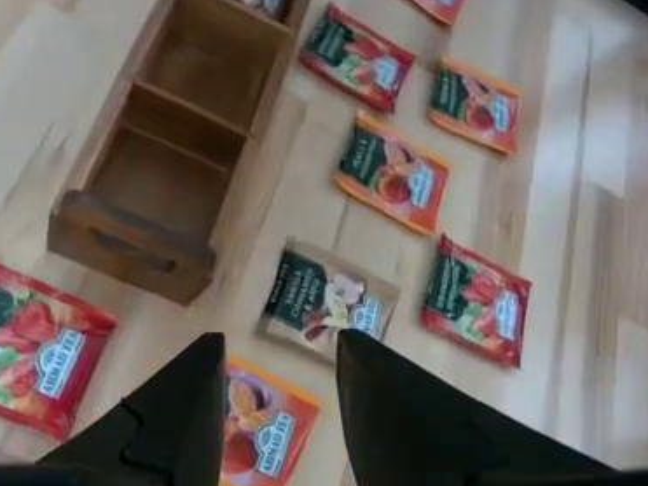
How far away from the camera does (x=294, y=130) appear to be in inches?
14.40

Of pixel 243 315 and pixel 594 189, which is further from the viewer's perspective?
pixel 594 189

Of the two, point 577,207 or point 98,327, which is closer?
point 98,327

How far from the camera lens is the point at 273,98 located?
1.000ft

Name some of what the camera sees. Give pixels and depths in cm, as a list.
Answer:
- red-orange sachet (262,437): 28.3 cm

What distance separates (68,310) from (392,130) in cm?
24.5

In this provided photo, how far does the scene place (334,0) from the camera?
0.423 m

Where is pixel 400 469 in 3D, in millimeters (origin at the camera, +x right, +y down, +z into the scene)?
(10, 30, 78)

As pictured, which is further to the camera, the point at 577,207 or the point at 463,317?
the point at 577,207

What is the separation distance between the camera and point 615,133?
0.514 m

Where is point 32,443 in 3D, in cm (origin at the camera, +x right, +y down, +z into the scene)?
(-13.1, 9.1, 23.6)

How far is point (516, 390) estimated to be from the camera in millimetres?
371

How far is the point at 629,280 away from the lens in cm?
45.5

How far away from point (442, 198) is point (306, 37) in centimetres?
14.4

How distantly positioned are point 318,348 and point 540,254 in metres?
0.192

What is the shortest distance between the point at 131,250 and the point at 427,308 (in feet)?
0.619

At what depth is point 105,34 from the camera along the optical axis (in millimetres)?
327

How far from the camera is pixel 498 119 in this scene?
17.69 inches
